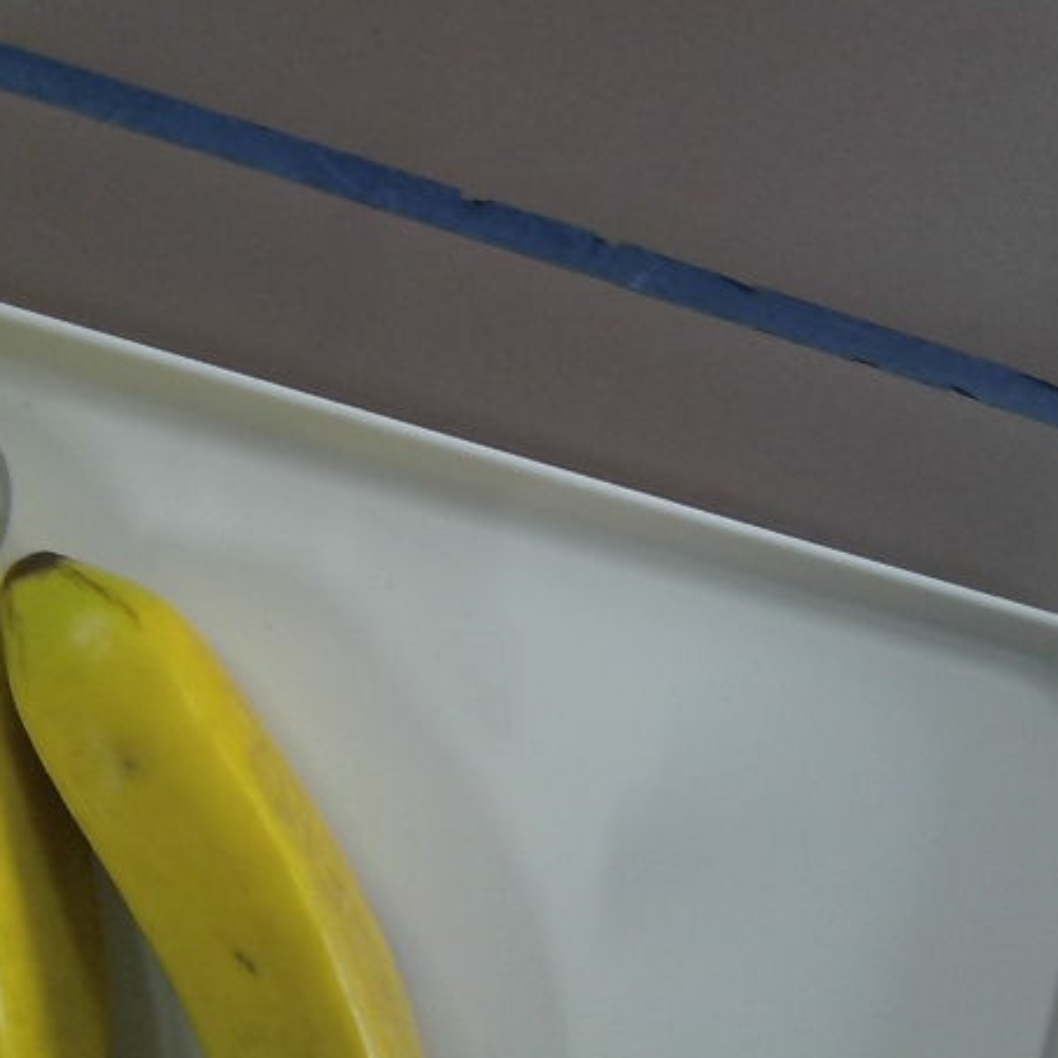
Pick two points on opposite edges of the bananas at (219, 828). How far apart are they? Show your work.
True size ~ 3.6 cm
Endpoints: (114, 885), (302, 785)
Size in the image = sqrt((302 - 114)**2 + (885 - 785)**2) = 213 px
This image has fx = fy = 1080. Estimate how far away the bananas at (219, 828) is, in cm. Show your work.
Depth = focal length * true size / size in the image = 1080 * 3.6 / 213 = 18.3 cm
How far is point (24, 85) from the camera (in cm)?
22.6
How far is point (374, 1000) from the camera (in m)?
0.18
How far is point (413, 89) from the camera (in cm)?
23.7
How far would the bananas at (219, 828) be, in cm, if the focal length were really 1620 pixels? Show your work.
Depth = focal length * true size / size in the image = 1620 * 3.6 / 213 = 27.4 cm
